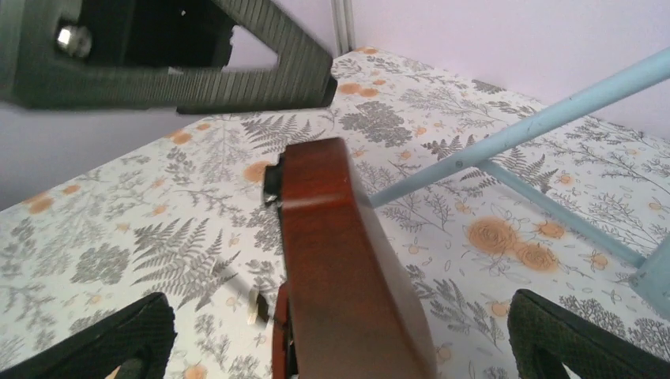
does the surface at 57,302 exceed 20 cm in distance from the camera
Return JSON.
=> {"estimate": true}
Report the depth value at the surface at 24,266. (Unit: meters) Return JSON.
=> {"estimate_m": 0.379}
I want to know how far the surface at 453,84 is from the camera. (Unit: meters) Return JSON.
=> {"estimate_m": 0.552}
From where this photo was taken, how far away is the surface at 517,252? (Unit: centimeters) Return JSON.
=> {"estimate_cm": 31.2}
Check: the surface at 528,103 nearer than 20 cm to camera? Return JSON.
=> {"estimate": false}
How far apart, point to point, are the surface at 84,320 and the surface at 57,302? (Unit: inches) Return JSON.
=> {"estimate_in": 1.8}
